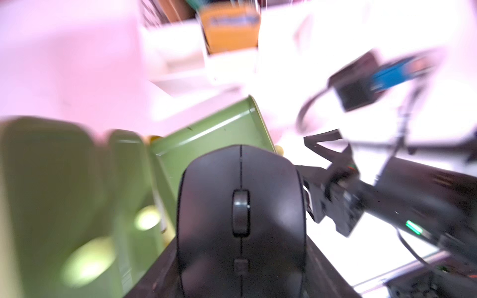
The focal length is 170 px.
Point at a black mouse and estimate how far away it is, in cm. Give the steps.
Location: (242, 227)
Opposite edges: (177, 221), (305, 221)
Span in pixels = 305 - 177 = 128 px
Physical span ~ 5.3 cm
Depth = focal length * physical span / span in pixels = 170 * 5.3 / 128 = 7.0 cm
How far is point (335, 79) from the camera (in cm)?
14.3
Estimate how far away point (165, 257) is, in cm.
7.2
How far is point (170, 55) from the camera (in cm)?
27.1
